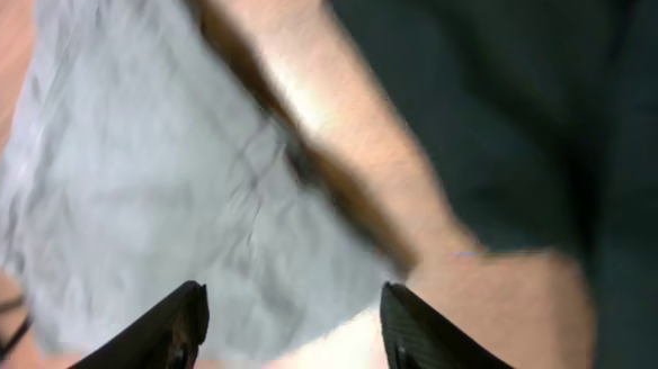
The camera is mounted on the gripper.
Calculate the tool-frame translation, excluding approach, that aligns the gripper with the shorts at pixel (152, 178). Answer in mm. 115 millimetres left, 60 millimetres down.
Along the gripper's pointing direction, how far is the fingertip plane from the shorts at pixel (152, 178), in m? 0.190 metres.
